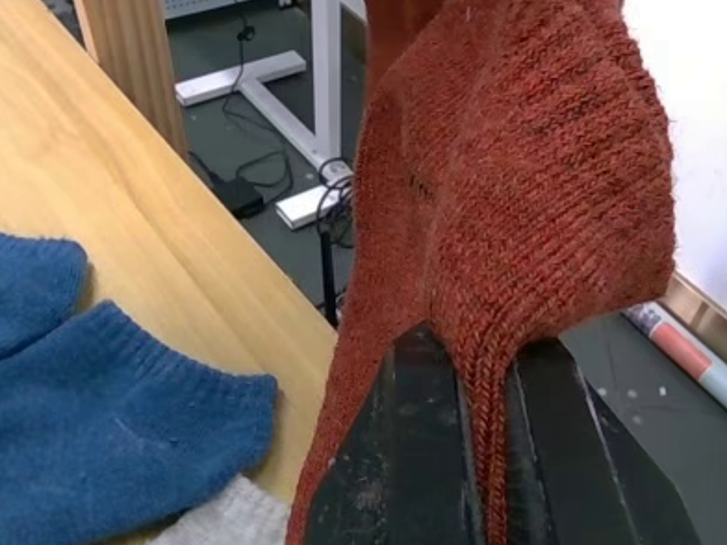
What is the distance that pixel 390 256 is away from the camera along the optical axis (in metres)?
0.137

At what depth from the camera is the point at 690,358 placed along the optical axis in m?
1.381

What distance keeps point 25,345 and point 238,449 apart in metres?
0.097

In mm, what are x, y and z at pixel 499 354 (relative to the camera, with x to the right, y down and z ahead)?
(14, 9, 74)

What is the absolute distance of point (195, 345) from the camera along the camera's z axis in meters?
0.284

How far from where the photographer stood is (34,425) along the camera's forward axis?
0.825 ft

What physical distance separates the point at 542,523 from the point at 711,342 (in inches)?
59.68

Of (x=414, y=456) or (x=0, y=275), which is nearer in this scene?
(x=414, y=456)

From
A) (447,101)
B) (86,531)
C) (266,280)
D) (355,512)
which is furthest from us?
(266,280)

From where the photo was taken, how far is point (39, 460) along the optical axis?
241 mm

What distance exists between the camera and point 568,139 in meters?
0.080

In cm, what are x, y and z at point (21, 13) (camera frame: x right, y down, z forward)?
(-21.6, -16.3, 46.1)

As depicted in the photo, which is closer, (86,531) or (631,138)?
(631,138)

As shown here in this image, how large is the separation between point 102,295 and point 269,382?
3.47 inches

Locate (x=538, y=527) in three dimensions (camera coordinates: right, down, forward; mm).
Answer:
(15, 22, 61)

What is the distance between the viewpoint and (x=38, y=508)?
22.5 cm

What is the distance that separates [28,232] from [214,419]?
5.54 inches

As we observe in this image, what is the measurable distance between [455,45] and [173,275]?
216 mm

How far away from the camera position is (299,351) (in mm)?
282

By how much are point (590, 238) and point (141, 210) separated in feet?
0.965

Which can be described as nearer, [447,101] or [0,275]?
[447,101]

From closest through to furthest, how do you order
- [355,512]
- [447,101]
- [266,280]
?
[355,512]
[447,101]
[266,280]

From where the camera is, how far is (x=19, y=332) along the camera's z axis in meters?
0.276
